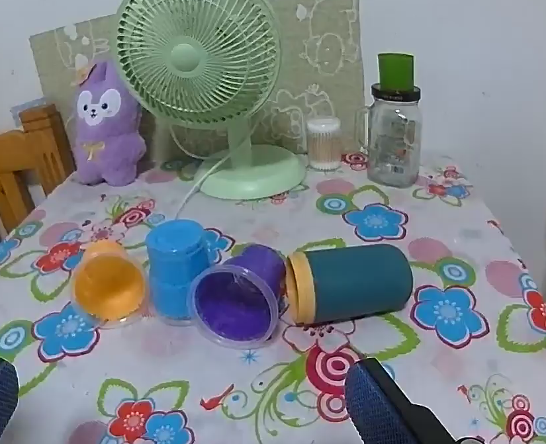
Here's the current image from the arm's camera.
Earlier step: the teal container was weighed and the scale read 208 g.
1. How much is the distance from the blue cup seen at (179, 274) to the orange cup seen at (109, 284) (cm)? Roughly is fine. Just the number.
9
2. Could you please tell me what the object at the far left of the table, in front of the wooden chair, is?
It is a purple plush toy with a white face.
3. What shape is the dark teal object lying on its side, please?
It is shaped like a cylinder.
4. In this picture, how far from the camera is the purple cup seen at (240, 301) (cm)? Roughly is fine. Just the number.
37
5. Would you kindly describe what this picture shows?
A table with a colourful floral cloth holds a green fan, a purple plush toy, a glass jar, a small tub of cotton swabs and several colourful cup-like containers, with dark gripper fingers at the bottom edge.
6. The orange cup seen at (109, 284) closer than 20 centimeters to the lens?
no
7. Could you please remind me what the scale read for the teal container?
208 g
8. Tell me how far it is between the cotton swab jar seen at (324, 143) and the spot at pixel (103, 94). Answer in cm. Roughly is fine. Just the number.
37
